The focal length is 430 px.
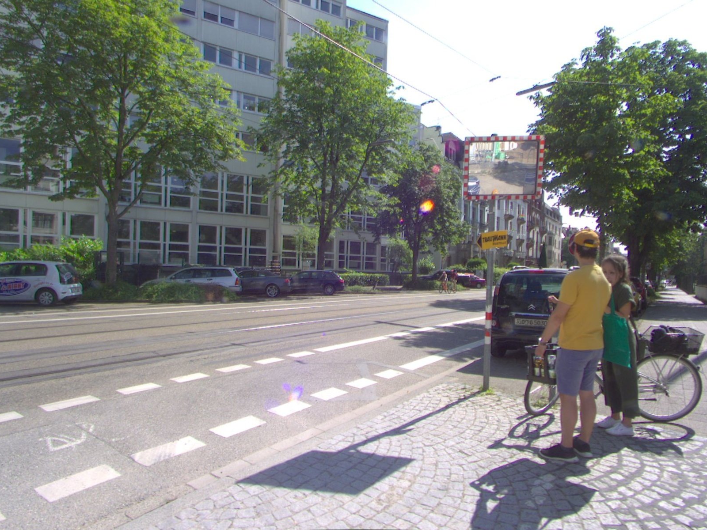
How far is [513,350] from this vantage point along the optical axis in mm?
7714

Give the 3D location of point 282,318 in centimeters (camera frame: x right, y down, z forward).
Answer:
(-209, 151, 1271)

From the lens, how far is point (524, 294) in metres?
7.33

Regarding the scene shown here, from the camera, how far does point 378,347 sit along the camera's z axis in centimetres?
844

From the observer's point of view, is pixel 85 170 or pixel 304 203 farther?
pixel 304 203

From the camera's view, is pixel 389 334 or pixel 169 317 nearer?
pixel 389 334

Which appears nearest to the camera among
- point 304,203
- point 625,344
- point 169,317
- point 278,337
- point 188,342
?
point 625,344

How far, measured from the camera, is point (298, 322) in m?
12.1

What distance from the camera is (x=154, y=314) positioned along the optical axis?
13.1 meters

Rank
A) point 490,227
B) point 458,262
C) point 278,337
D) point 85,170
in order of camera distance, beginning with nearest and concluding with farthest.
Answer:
point 278,337, point 85,170, point 458,262, point 490,227

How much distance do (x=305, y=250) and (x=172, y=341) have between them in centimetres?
2716

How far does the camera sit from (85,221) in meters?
30.7

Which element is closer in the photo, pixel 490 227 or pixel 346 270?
pixel 346 270

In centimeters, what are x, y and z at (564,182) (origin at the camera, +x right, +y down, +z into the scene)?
(655, -245, 1341)

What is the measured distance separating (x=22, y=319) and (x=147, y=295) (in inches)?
242

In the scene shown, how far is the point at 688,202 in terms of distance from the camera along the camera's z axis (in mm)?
21044

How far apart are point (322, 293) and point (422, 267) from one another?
26973 millimetres

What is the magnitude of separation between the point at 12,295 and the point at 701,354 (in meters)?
17.5

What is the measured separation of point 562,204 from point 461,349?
27.0 feet

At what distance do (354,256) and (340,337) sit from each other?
3297 cm

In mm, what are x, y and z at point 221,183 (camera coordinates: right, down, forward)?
(-9459, -5635, 31327)

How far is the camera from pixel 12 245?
2470 centimetres

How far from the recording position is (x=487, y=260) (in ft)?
209
